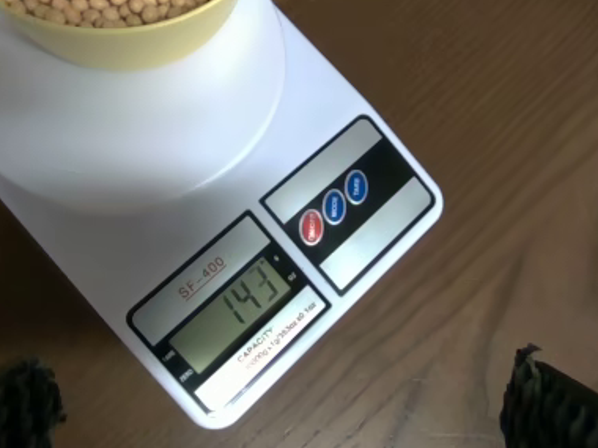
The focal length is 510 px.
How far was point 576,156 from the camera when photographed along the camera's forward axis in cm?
28.7

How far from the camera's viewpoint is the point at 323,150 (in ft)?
0.77

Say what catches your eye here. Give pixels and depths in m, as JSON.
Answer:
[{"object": "display", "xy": [235, 308], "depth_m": 0.214}, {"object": "bowl", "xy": [101, 35], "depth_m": 0.153}]

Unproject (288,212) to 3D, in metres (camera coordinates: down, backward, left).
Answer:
(-0.005, -0.226, 0.005)

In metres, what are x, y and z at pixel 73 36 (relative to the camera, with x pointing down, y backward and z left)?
(-0.059, -0.157, 0.071)

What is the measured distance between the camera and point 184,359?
0.21 m

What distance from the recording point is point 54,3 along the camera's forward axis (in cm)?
19.2

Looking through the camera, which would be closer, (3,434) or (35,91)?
(3,434)

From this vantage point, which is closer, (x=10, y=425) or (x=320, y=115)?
(x=10, y=425)

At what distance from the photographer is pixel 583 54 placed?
305mm

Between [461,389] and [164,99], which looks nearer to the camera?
[164,99]

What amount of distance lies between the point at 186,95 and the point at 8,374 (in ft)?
0.47

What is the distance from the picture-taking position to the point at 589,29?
0.31m

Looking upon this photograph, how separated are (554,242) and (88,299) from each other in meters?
0.23

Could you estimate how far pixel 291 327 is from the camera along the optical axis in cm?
21.9

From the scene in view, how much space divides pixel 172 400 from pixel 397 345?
0.343ft

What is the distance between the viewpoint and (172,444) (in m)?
0.21
